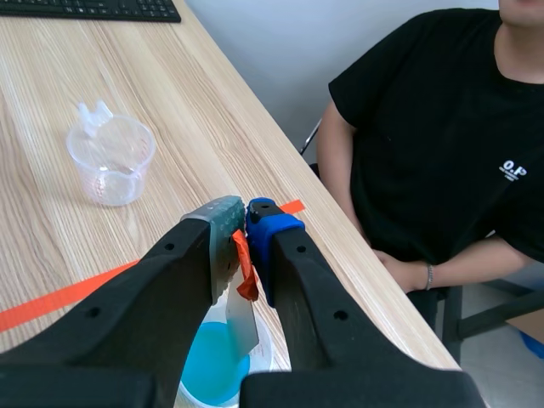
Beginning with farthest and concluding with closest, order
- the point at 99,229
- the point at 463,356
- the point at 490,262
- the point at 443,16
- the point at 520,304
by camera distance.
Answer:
1. the point at 463,356
2. the point at 520,304
3. the point at 490,262
4. the point at 443,16
5. the point at 99,229

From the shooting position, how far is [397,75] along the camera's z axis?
2.131ft

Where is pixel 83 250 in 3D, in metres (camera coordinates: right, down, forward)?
(-0.227, 0.056, 0.387)

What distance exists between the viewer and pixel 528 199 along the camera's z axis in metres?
0.581

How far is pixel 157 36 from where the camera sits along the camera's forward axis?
0.656 meters

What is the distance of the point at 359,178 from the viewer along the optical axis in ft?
2.366

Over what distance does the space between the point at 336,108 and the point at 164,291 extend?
2.375ft

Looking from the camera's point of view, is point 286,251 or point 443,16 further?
point 443,16

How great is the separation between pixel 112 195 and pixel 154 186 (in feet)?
0.247

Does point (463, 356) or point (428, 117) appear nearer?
point (428, 117)

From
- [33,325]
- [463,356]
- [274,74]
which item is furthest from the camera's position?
[463,356]

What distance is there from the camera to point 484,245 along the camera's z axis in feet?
2.264

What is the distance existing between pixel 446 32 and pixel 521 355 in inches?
60.27

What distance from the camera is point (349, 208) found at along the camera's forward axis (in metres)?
0.688

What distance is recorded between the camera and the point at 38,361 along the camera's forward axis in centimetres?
5.2

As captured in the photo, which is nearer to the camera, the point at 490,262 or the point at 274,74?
the point at 490,262

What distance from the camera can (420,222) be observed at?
673mm

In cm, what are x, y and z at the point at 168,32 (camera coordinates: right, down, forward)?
(-22.2, -34.7, 67.4)

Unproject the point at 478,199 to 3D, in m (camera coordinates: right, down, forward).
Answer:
(0.370, -0.006, 0.607)

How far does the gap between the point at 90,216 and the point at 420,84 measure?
589 mm

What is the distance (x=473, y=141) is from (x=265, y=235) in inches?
23.89

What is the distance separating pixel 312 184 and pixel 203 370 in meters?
0.339

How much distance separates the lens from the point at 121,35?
2.035 ft
